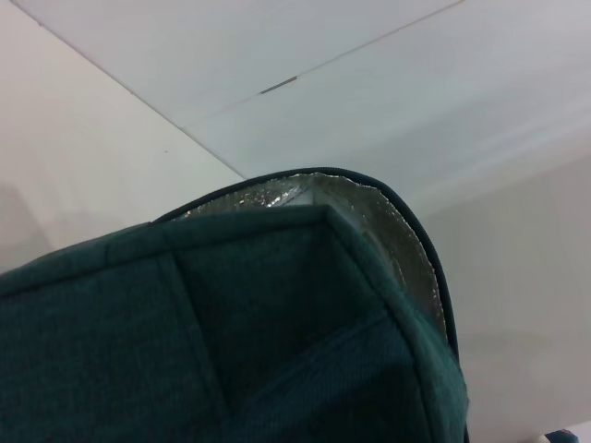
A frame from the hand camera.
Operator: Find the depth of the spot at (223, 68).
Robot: 54.6 cm.
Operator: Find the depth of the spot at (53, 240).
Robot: 34.3 cm.
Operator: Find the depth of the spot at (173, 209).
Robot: 54.7 cm.
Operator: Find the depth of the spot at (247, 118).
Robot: 66.0 cm.
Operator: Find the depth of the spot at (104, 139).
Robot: 46.2 cm.
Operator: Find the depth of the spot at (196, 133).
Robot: 66.3 cm.
